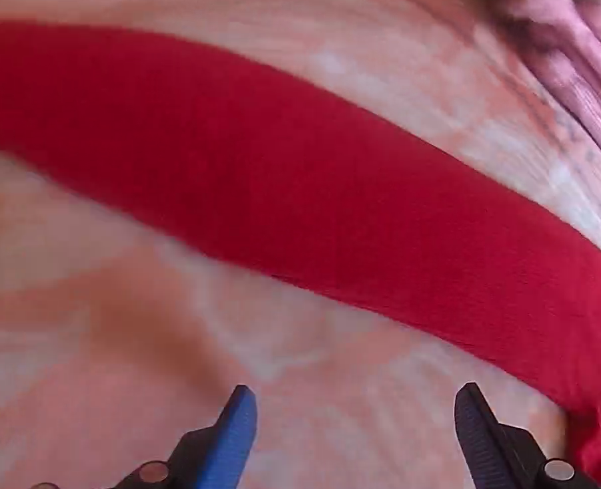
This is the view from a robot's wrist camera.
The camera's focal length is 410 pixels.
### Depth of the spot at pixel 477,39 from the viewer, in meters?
The depth is 0.334 m.

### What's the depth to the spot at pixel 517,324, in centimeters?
I'd say 18.7 cm.

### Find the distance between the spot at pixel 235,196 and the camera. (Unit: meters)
Somewhere near 0.160 m.

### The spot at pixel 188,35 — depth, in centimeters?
About 19.7 cm.

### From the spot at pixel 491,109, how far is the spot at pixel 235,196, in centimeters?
22.5 cm or so.

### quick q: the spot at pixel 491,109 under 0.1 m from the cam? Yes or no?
No

